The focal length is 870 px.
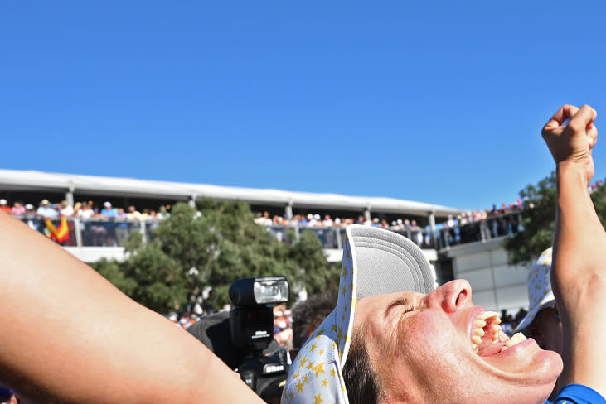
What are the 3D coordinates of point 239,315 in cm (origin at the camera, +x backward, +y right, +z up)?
(-300, -23, -40)

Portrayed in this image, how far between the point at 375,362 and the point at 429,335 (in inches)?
6.0

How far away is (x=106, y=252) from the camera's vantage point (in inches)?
1568

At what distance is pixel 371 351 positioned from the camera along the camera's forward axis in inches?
85.1

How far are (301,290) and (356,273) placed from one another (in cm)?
3438

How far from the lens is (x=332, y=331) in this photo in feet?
7.55

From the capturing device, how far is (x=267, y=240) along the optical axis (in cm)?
3700

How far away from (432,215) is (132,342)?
7112 centimetres

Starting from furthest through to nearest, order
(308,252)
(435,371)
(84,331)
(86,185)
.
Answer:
(86,185) > (308,252) > (435,371) > (84,331)

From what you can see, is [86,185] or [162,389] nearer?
[162,389]

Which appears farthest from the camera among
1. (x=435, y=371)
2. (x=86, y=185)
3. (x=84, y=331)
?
(x=86, y=185)

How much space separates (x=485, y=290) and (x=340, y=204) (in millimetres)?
14930

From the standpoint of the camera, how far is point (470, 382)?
198 cm

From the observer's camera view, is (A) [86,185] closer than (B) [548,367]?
No

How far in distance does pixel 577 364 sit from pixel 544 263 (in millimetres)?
1410

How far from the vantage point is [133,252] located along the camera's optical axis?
1388 inches

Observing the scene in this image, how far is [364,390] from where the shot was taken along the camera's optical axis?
2.15 meters

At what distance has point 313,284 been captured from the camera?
3691 cm

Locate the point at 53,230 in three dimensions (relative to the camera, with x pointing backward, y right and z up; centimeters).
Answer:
(-3624, -1075, -124)

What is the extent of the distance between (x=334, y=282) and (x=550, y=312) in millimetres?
34014

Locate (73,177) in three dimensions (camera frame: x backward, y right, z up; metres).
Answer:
(-49.13, -13.37, 1.41)

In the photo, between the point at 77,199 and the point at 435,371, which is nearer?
the point at 435,371

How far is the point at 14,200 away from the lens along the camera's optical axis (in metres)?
46.6
